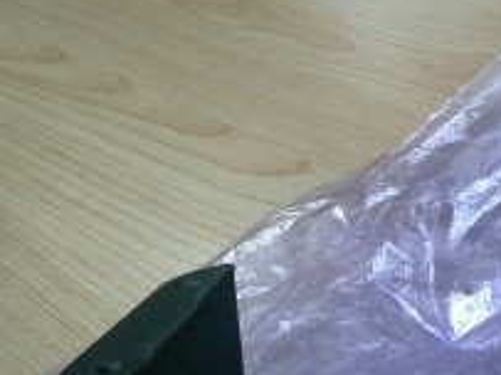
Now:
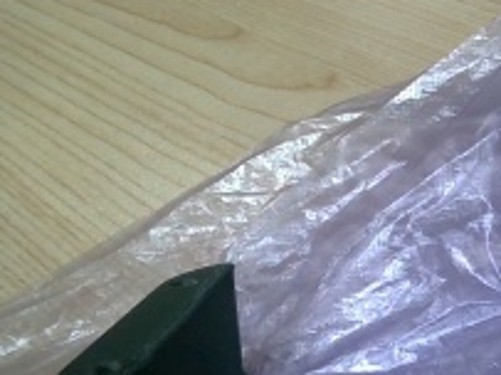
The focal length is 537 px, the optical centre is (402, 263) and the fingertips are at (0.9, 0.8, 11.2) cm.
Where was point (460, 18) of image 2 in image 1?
[408, 107]
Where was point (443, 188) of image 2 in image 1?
[394, 252]
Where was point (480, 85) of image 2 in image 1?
[428, 164]
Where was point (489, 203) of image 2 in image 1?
[434, 263]
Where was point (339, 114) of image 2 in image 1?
[309, 202]
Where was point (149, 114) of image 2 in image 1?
[154, 202]
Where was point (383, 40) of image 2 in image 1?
[345, 129]
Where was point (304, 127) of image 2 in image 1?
[281, 214]
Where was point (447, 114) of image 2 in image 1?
[401, 192]
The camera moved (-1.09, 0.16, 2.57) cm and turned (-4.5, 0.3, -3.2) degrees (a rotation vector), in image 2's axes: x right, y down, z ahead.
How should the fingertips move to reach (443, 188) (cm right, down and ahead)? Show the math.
Same point in image 1: (394, 252)
Lens distortion: small
Without the rotation = (394, 252) rotated by (4.5, -0.3, 3.2) degrees = (393, 209)
Shift in x = 393 − 443 = -50 px
Pixels from centre = 393 − 402 = -9 px
Depth = (focal length × move right − pixels from centre × move ahead) ÷ shift = (537 × (-1.09) − (-9) × 2.57) ÷ (-50) = (-585.33 − (-23.13)) ÷ (-50) = -562.2 ÷ (-50) = 11.2 cm
Right of the camera = (x − centre x) × depth ÷ focal length = (443 − 402) × 11.2 ÷ 537 = 0.9 cm
Down from the camera = (y − centre y) × depth ÷ focal length = (188 − 263) × 11.2 ÷ 537 = -1.6 cm
Offset = (right, down, depth) − fingertips = (0.9, -1.6, 11.2) − (0.9, 0.8, 11.2) = (0.0, -2.4, 0.0) cm
Is that point where the fingertips would close? no
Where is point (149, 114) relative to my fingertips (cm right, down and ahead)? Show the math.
Same point in image 1: (154, 202)
Lens distortion: small
Without the rotation = (154, 202) rotated by (4.5, -0.3, 3.2) degrees = (152, 144)
Shift in y = 144 − 114 = 30 px
Pixels from centre = 144 − 263 = -119 px
Depth = (focal length × move down − pixels from centre × move ahead) ÷ shift = (537 × 0.16 − (-119) × 2.57) ÷ 30 = (85.92 − (-305.83)) ÷ 30 = 391.75 ÷ 30 = 13.1 cm
Right of the camera = (x − centre x) × depth ÷ focal length = (149 − 402) × 13.1 ÷ 537 = -6.2 cm
Down from the camera = (y − centre y) × depth ÷ focal length = (114 − 263) × 13.1 ÷ 537 = -3.6 cm
Offset = (right, down, depth) − fingertips = (-6.2, -3.6, 13.1) − (0.9, 0.8, 11.2) = (-7.1, -4.4, 1.9) cm
Is that point where the fingertips would close? no
